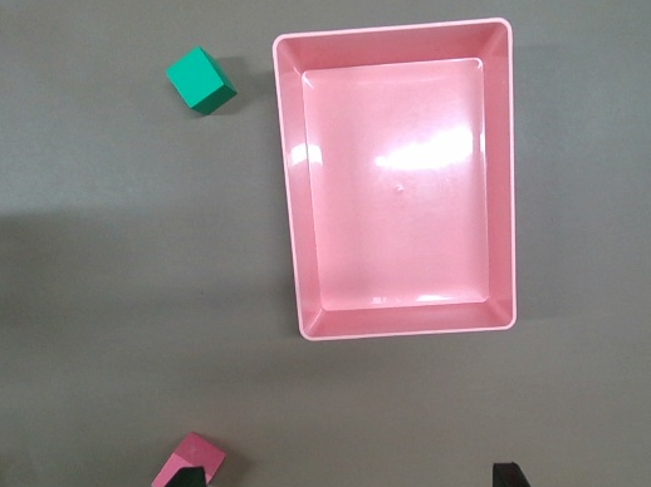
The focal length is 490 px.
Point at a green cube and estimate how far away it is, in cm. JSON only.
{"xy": [205, 85], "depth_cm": 54.4}
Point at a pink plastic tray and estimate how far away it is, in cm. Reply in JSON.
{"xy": [397, 113], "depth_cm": 59.3}
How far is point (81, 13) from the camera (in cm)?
57.7
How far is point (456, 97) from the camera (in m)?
0.587
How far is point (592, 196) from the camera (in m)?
0.609
